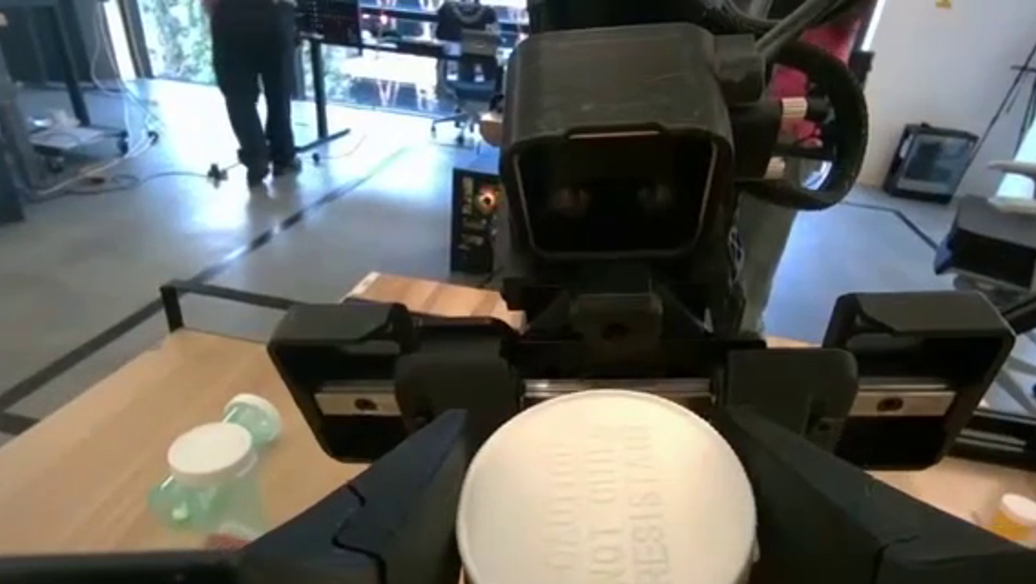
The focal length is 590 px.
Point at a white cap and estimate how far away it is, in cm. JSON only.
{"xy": [606, 504], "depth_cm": 8.4}
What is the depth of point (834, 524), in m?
0.068
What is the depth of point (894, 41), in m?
4.192
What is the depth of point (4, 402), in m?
1.674
